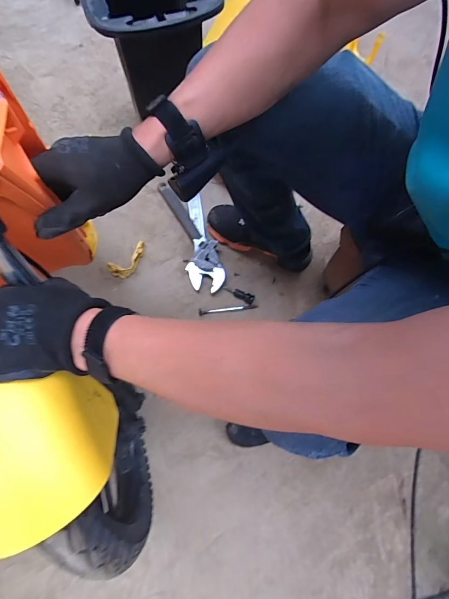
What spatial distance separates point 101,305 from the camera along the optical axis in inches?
11.45

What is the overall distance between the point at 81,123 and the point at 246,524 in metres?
1.117

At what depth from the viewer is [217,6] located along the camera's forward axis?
22.20 inches

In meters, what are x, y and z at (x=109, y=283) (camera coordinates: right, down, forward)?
(-0.283, -0.040, 0.784)

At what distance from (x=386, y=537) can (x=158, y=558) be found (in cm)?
45.0

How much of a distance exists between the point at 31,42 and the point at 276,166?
3.591 feet

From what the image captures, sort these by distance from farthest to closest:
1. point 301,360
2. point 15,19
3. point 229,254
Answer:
point 15,19, point 229,254, point 301,360

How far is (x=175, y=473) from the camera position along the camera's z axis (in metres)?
0.647

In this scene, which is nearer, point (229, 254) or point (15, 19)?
point (229, 254)

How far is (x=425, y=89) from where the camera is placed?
96.2 cm

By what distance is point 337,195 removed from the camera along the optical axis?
0.478m

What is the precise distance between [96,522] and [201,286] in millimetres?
515

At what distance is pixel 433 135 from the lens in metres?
0.295

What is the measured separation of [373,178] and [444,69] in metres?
0.188

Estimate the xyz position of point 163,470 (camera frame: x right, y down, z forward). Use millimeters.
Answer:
(-123, 346, 645)

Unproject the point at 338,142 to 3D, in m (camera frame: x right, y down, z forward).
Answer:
(0.152, -0.210, 0.426)

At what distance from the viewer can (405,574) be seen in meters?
0.609

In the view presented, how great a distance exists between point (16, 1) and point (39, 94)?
424 mm

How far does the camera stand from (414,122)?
1.405 ft

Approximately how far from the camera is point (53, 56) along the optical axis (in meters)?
1.019

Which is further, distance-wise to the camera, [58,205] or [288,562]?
[288,562]

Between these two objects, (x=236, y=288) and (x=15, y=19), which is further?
(x=15, y=19)

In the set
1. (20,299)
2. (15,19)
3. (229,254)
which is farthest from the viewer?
(15,19)
